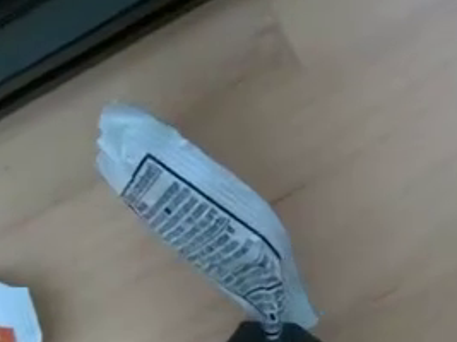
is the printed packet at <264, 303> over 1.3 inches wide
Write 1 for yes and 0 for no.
0

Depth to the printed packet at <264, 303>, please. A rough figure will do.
Seen from the camera, the printed packet at <264, 303> lies at a depth of 4 inches.

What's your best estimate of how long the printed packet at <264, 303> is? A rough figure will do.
The actual length of the printed packet at <264, 303> is close to 2 inches.

